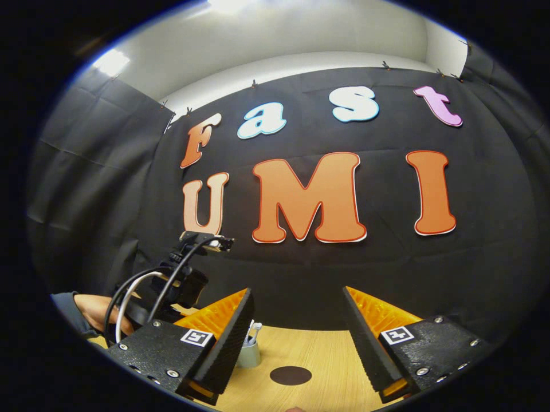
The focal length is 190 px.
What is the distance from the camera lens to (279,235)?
1.827 ft

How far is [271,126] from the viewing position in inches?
25.99

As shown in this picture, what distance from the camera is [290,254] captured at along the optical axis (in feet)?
1.77

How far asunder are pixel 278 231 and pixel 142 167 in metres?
0.91

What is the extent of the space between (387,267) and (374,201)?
21.9cm

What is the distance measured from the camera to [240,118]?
2.464 feet

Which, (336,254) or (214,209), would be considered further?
(214,209)

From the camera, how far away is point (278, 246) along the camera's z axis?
559 mm

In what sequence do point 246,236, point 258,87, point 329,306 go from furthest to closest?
1. point 258,87
2. point 246,236
3. point 329,306

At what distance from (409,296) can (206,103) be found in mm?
1477

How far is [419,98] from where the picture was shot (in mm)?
407

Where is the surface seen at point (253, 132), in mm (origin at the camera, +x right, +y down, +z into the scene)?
(-94, -340, 693)

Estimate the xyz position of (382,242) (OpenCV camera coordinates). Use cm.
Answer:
(29.3, 11.4, 43.0)

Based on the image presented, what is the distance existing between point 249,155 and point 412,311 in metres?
0.84

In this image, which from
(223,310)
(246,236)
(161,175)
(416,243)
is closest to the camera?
(223,310)

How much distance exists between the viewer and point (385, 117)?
468 millimetres

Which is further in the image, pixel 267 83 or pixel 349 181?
pixel 267 83

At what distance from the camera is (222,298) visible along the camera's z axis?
0.63 metres

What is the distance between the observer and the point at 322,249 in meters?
0.50

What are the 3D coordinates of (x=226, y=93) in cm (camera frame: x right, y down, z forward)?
(-32.6, -79.7, 91.9)

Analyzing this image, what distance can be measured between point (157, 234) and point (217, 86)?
1179 mm

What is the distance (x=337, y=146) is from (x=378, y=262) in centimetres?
41.7

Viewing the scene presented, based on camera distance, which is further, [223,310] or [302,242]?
[302,242]
